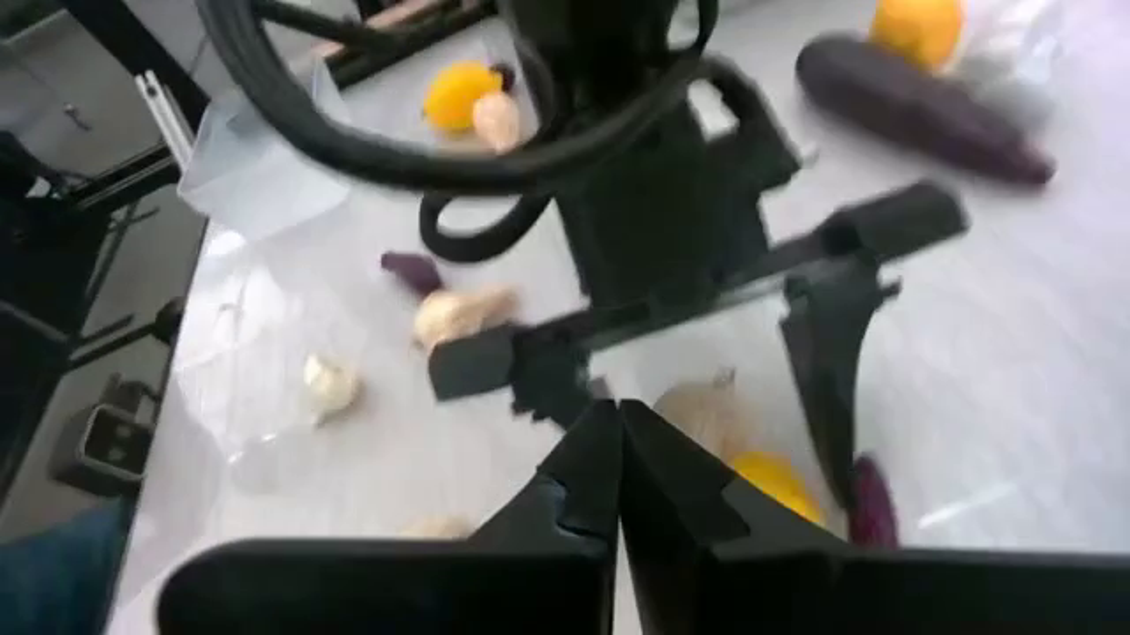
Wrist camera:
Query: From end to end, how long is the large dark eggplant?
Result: 15.5 centimeters.
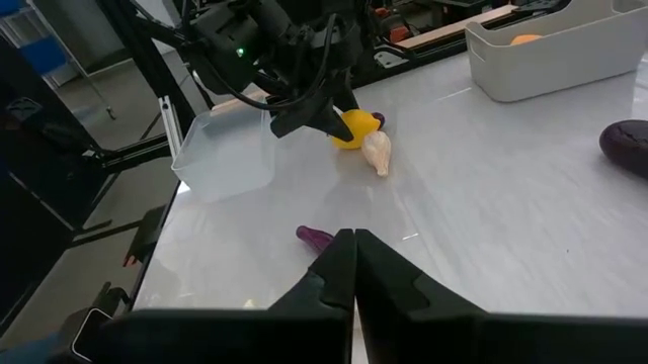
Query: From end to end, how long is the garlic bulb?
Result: 4.6 centimeters.
